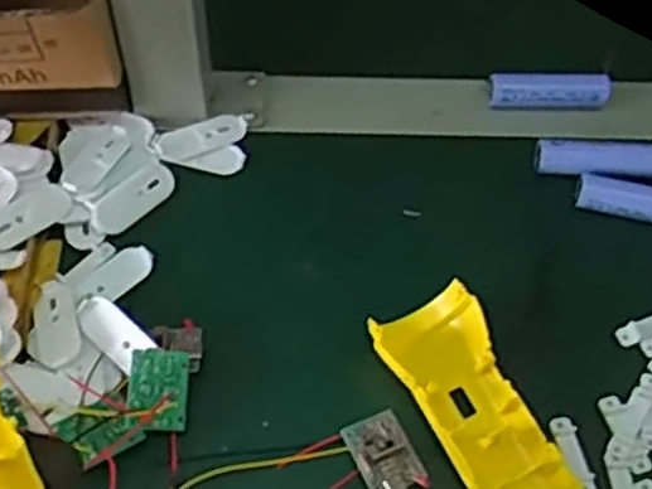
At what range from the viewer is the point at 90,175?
470 mm

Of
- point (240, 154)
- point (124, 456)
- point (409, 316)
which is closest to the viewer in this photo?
point (124, 456)

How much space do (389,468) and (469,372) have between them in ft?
0.188

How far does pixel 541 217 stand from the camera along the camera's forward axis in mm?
476

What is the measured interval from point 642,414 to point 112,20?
0.303 meters

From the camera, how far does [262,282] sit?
0.459 metres

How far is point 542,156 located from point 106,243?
227 mm

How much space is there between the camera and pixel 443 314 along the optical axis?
1.431ft

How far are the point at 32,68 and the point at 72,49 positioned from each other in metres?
0.024

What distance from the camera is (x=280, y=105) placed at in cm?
50.6

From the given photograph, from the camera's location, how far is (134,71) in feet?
1.531

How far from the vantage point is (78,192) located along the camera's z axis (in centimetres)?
46.3

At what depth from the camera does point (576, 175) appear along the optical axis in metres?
0.478

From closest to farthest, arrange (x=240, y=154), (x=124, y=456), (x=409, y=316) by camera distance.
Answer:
(x=124, y=456)
(x=409, y=316)
(x=240, y=154)

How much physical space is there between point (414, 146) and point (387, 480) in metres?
0.185

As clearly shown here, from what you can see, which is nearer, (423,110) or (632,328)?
(632,328)

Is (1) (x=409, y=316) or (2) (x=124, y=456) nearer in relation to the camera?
(2) (x=124, y=456)

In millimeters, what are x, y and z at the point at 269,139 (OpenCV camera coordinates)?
(-30, -56, 495)

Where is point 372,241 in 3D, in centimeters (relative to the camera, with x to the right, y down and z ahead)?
(2.4, -0.2, 47.1)

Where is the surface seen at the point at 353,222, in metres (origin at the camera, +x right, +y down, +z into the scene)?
(0.014, -0.011, 0.476)

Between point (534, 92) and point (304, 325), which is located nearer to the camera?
point (304, 325)

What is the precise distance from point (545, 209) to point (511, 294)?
5.4 centimetres

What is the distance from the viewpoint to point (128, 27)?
0.439 metres
